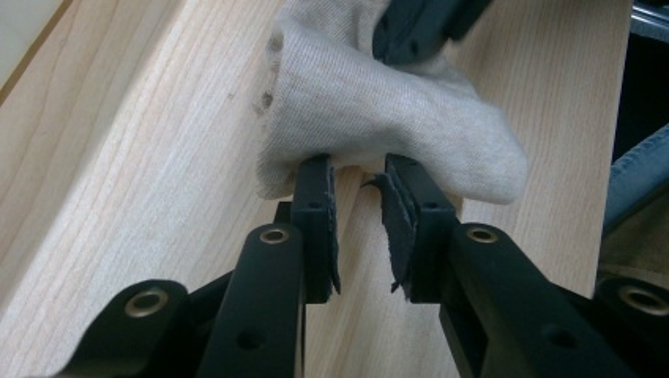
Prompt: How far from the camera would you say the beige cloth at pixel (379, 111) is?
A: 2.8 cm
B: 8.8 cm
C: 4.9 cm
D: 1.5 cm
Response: B: 8.8 cm

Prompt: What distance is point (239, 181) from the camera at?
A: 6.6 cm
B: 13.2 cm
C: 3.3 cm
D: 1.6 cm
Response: B: 13.2 cm

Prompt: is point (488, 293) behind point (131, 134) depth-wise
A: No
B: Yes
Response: A: No

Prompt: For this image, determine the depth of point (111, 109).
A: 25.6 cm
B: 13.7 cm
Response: B: 13.7 cm

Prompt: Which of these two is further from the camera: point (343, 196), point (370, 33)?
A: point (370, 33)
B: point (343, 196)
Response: B: point (343, 196)

